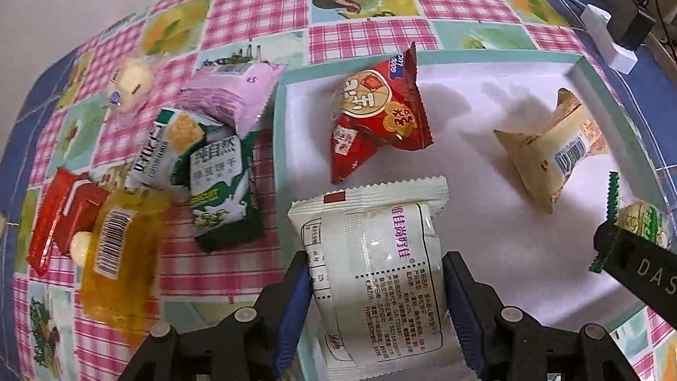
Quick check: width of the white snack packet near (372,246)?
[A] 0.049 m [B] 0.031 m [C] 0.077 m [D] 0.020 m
[A]
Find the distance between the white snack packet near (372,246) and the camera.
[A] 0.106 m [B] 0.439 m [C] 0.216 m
[A]
